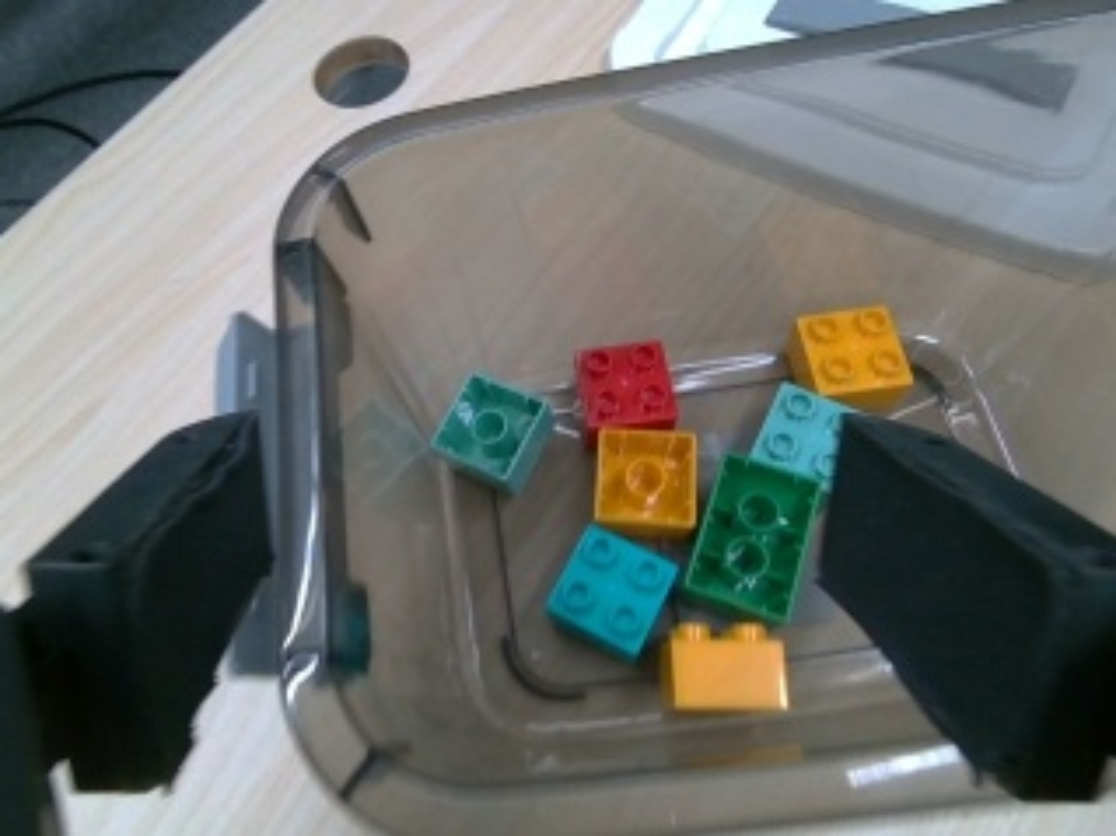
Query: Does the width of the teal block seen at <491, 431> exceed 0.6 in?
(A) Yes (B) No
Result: A
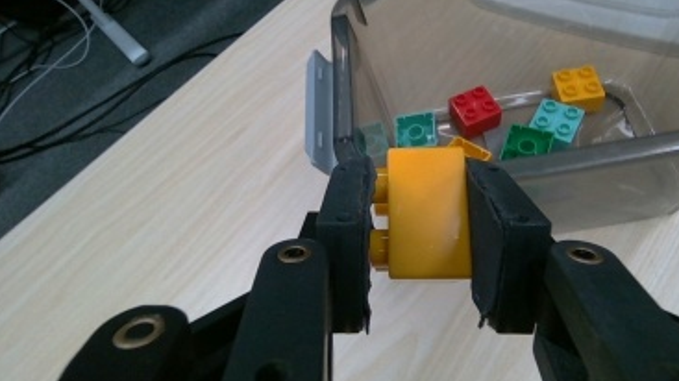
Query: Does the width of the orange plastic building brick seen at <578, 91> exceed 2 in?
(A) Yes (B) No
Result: B
